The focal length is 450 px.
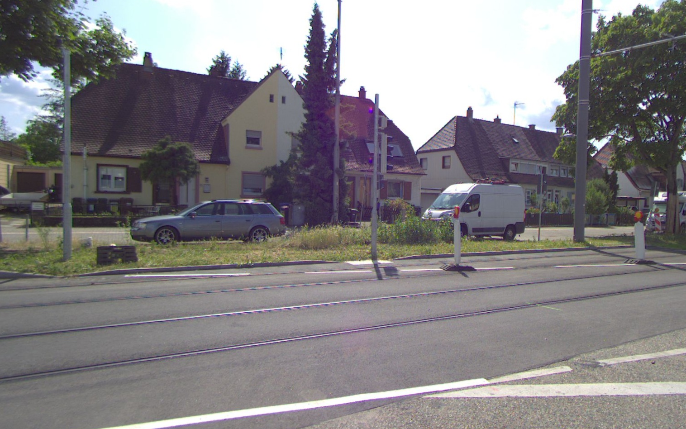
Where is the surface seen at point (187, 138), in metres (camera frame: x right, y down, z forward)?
(-8.48, -3.98, 24.93)

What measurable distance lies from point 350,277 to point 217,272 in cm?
264

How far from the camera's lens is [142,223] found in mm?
13365

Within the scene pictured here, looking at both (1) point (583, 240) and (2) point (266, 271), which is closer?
(2) point (266, 271)

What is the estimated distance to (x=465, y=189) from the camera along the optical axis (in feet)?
60.3

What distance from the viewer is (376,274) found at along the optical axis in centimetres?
896

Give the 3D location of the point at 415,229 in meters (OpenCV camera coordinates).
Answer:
(2.52, 0.51, 15.34)

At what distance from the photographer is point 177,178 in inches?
1063

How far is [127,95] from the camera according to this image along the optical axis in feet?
91.2

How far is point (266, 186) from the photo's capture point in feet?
94.6

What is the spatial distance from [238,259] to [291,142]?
20341 mm

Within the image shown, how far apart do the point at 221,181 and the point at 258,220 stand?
46.0 ft

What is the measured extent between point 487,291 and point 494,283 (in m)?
0.94

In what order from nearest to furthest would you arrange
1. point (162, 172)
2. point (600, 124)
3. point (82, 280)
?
point (82, 280), point (162, 172), point (600, 124)

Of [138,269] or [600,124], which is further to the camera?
[600,124]

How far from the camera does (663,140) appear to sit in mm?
23530

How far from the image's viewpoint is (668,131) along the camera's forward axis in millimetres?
23708

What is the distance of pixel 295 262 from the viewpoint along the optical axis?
10464 millimetres

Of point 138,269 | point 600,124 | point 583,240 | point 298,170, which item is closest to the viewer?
point 138,269

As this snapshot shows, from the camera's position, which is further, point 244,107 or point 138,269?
point 244,107

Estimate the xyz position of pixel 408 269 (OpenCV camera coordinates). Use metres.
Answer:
(1.46, 1.18, 9.77)

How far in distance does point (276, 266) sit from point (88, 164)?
1965cm

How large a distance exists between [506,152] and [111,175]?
31.6 meters
